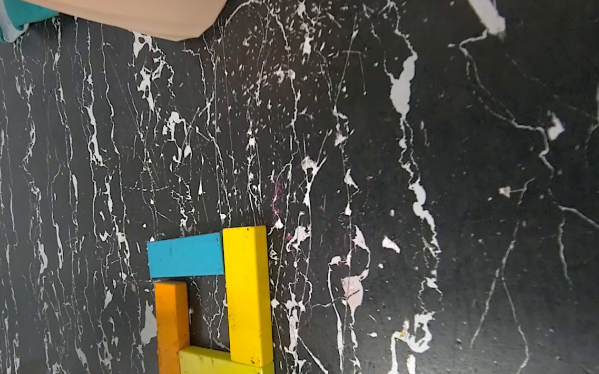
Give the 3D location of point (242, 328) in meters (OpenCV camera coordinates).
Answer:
(-0.040, 0.093, 0.237)

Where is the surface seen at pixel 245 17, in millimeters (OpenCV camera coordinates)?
(-39, -108, 265)

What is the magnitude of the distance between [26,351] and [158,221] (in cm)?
38.9

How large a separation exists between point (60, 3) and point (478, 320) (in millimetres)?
274

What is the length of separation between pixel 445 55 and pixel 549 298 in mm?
119

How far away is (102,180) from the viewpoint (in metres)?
0.368

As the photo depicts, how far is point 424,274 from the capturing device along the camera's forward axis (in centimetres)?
18.8

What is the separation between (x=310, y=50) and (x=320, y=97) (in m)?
0.029

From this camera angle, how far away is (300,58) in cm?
23.9

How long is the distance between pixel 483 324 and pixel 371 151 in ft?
0.338

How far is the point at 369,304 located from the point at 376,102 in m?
0.108

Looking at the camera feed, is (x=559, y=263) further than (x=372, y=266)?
No

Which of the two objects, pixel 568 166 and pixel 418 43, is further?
pixel 418 43

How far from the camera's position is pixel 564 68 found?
164 millimetres

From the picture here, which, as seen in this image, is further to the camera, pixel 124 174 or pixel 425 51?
pixel 124 174

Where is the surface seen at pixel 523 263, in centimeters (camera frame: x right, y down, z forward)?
(10.4, 3.4, 16.5)

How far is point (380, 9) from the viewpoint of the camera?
0.691 ft

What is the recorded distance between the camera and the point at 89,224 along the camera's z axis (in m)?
0.384

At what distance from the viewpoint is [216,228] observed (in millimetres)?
274

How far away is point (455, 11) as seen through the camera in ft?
0.623

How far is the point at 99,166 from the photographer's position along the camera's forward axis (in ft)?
1.219

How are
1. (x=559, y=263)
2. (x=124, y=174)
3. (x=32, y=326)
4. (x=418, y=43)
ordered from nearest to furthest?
(x=559, y=263)
(x=418, y=43)
(x=124, y=174)
(x=32, y=326)

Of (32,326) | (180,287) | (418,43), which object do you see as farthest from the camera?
(32,326)
